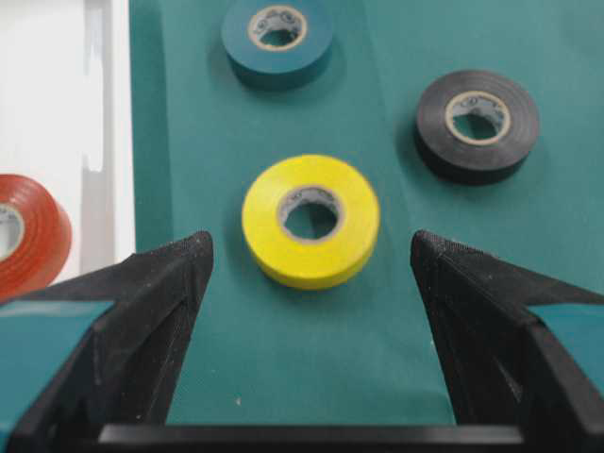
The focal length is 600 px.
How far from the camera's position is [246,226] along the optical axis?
0.324m

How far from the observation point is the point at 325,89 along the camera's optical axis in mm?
384

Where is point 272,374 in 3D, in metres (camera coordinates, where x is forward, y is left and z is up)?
(0.306, 0.011, -0.077)

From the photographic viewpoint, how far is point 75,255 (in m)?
0.338

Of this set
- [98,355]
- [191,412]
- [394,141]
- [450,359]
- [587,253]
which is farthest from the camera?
[394,141]

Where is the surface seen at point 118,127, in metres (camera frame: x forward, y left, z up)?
(0.324, 0.094, 0.051)

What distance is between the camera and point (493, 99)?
35.3 cm

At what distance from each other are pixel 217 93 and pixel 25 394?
12.31 inches

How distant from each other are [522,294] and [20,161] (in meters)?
0.337

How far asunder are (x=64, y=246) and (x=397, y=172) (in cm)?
19.4

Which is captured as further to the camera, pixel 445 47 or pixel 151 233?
pixel 445 47

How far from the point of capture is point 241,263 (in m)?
0.333

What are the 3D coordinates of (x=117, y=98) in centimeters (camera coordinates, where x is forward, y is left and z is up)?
(33.3, 9.7, 6.9)

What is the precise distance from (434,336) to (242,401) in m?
0.178

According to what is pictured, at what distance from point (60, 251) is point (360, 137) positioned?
18.5 cm

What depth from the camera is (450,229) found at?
13.29 inches

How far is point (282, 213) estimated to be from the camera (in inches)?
13.18

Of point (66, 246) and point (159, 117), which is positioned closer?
point (66, 246)

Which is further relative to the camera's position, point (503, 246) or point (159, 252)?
point (503, 246)

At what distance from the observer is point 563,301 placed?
0.333 feet

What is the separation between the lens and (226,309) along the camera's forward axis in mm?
322

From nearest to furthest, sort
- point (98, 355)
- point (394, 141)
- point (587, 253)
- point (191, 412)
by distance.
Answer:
point (98, 355) < point (191, 412) < point (587, 253) < point (394, 141)

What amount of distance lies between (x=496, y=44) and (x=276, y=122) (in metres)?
0.155
